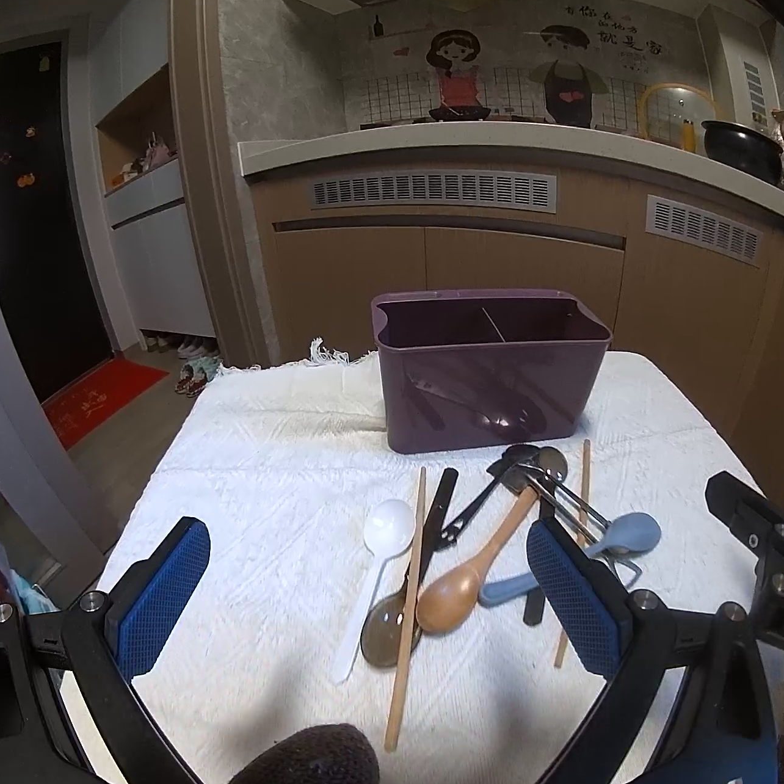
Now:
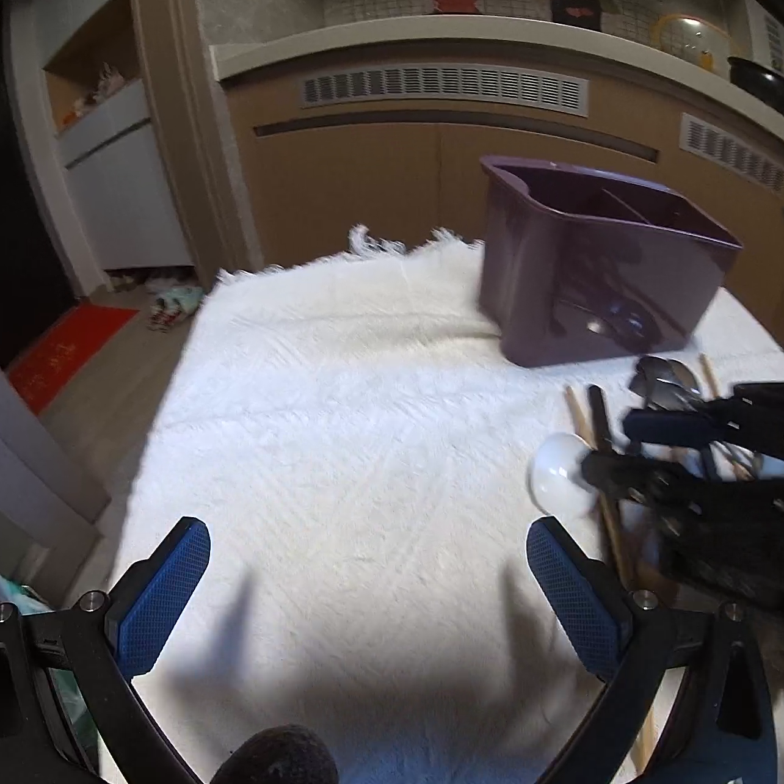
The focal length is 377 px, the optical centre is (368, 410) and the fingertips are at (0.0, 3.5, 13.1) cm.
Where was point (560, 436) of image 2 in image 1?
[393, 501]
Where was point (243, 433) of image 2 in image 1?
[205, 480]
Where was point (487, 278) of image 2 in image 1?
[383, 387]
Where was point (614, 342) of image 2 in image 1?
[491, 433]
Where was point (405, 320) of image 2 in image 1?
[322, 416]
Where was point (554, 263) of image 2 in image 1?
[404, 383]
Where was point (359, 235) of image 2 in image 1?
[316, 346]
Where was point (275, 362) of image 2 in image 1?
[235, 438]
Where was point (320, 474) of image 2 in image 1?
[242, 509]
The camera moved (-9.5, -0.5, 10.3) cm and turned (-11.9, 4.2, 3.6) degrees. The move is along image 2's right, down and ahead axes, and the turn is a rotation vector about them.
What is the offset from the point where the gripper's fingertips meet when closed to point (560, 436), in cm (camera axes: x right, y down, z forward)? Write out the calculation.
Match in image 1: (393, 501)
Lens distortion: too large to triangulate
Depth by eye ≈ 18.5 cm
Right of the camera ≈ 10.4 cm
Down from the camera ≈ 1.4 cm
From the fingertips = (right, down, depth) − fingertips = (10.4, 1.4, 18.5) − (0.0, 3.5, 13.1) = (10.4, -2.1, 5.4) cm
Is that point where the fingertips would close? no
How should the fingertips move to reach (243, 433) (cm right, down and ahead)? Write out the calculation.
Match in image 1: (205, 480)
Lens distortion: too large to triangulate
Depth by eye ≈ 20.5 cm
Right of the camera ≈ -7.0 cm
Down from the camera ≈ 1.3 cm
From the fingertips = (right, down, depth) − fingertips = (-7.0, 1.3, 20.5) − (0.0, 3.5, 13.1) = (-7.0, -2.2, 7.4) cm
Is that point where the fingertips would close? no
